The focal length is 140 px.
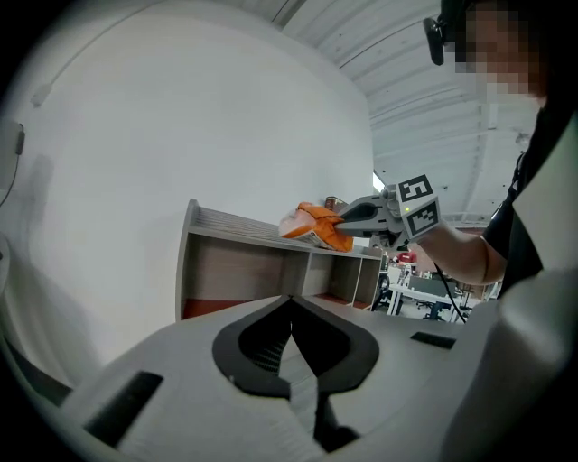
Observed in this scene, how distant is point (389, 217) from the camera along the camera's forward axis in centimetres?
20.6

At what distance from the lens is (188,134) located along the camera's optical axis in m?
0.30

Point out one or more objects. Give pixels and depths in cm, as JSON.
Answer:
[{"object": "shelf", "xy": [231, 223], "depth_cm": 38.0}, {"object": "tissue pack", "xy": [315, 225], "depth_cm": 25.3}]

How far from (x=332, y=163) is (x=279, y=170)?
12.72 inches

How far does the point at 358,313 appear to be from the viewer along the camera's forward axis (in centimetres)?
7.4

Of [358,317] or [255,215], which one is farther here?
[255,215]

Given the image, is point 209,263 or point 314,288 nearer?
point 209,263

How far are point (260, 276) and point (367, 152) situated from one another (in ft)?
3.53

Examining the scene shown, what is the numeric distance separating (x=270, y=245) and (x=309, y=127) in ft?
1.89

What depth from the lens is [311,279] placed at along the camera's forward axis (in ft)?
1.85

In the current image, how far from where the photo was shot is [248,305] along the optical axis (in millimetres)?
90

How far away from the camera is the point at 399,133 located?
129.8 cm

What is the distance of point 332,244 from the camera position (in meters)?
0.26

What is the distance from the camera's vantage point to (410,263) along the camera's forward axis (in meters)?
2.90

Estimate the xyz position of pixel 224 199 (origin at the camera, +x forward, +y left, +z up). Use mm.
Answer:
(375, 186, 84)

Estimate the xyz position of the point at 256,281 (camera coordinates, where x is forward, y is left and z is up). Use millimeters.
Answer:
(434, 107, -180)

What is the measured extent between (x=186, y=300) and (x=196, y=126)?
50.8 centimetres
